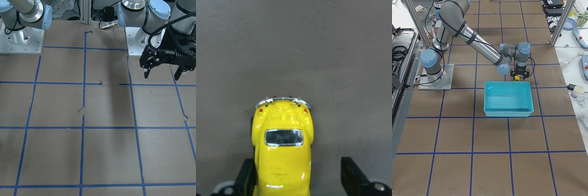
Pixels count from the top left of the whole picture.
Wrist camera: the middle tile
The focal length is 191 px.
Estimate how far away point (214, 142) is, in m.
0.159
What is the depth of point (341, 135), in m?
0.164
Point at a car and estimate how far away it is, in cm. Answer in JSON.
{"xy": [282, 154], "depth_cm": 12.4}
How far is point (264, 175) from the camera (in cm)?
12.3
